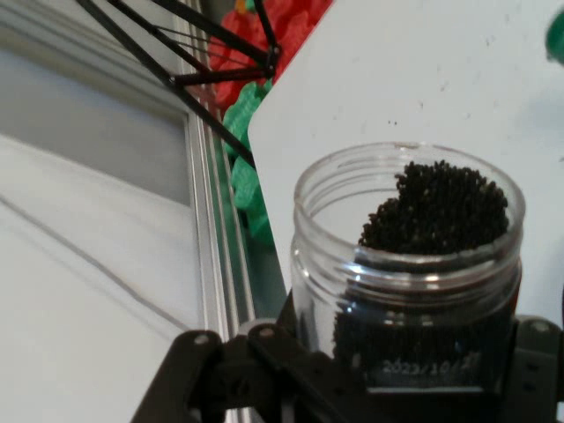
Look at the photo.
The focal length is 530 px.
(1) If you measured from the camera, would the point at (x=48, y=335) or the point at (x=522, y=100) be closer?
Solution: the point at (x=522, y=100)
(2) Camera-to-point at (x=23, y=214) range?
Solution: approximately 71.2 cm
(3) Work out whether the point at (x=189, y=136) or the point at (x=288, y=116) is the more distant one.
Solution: the point at (x=189, y=136)
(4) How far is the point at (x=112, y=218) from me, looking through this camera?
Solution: approximately 81.1 cm
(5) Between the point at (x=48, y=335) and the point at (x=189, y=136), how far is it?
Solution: approximately 53.0 cm
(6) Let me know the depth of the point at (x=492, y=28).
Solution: approximately 46.4 cm
